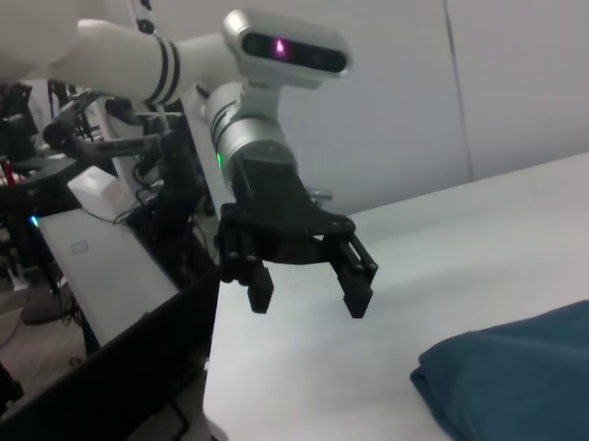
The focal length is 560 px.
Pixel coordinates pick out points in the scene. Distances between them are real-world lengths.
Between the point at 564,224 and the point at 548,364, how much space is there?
298mm

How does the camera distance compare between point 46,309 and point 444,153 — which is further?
point 46,309

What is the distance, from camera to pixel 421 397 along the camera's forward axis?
378mm

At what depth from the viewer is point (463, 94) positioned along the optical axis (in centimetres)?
84.2

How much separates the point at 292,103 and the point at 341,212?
0.190m

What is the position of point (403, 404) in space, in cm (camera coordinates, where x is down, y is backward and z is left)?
(12.5, -38.5, -7.1)

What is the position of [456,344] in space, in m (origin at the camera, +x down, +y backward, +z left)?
(0.080, -0.366, -0.102)

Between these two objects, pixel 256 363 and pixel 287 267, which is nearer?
pixel 256 363

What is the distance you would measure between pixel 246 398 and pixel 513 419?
0.662ft

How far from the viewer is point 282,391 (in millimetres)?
435

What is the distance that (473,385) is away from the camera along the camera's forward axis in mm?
358

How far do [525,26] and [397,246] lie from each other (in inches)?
15.90

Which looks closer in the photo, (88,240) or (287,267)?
(287,267)

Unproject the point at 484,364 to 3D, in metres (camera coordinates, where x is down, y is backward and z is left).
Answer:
(0.090, -0.358, -0.118)

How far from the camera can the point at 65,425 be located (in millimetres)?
605

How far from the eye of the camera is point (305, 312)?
557 millimetres

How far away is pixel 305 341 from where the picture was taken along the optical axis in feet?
1.645

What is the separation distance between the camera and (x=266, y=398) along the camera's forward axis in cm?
43.2

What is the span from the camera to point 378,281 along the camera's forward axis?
58.3 centimetres

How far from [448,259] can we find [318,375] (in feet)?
0.723

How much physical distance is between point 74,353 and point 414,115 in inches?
78.40

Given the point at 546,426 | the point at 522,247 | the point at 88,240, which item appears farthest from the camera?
the point at 88,240

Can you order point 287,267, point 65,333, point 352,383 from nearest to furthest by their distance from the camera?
point 352,383, point 287,267, point 65,333
